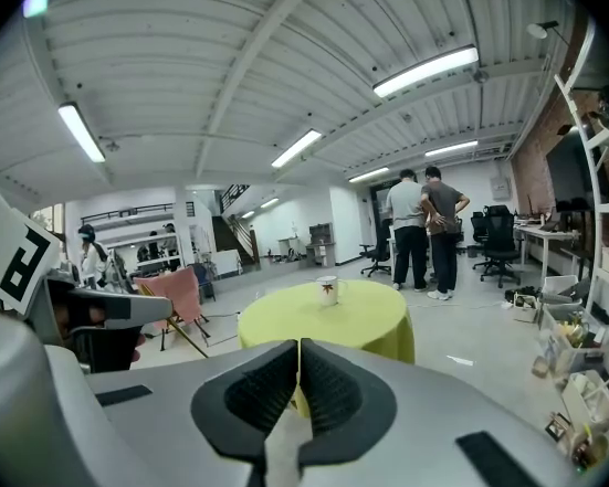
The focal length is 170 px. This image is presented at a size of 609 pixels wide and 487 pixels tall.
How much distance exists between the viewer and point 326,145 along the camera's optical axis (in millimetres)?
3439

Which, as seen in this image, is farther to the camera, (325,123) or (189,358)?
(325,123)

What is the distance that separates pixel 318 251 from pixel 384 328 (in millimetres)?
5242

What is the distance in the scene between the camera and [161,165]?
294.5 centimetres

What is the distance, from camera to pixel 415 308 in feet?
6.250

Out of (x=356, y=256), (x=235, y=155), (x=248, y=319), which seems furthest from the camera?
(x=356, y=256)

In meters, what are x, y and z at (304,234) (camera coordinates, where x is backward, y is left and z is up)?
(-6.267, -0.002, 0.333)

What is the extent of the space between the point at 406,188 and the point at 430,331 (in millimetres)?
1968

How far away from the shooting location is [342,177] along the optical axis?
583.7cm

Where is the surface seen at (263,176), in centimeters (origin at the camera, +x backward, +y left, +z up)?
(-492.7, 124.2, 209.1)

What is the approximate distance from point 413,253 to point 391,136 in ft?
10.068

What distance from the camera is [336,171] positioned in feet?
18.617

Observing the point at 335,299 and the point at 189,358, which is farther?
the point at 189,358

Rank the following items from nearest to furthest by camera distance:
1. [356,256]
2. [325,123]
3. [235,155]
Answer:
[325,123]
[235,155]
[356,256]

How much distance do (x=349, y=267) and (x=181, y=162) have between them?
5.097 metres

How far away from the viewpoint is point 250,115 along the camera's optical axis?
239.0 centimetres

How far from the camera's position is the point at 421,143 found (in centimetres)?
379.3

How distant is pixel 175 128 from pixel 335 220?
15.425 feet

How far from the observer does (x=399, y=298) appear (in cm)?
58.9

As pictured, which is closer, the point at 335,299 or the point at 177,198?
the point at 335,299

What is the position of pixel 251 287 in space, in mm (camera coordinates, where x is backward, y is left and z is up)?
(-4174, 1395, -1156)

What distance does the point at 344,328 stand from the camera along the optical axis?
46.2cm

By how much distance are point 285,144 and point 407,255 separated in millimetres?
3378
